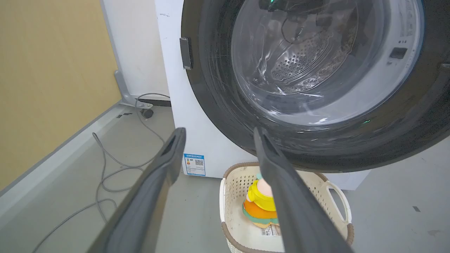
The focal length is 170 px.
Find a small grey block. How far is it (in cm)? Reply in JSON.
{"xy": [185, 53], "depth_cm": 35.2}
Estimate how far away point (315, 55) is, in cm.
39.7
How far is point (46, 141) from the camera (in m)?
0.652
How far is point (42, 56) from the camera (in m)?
0.600
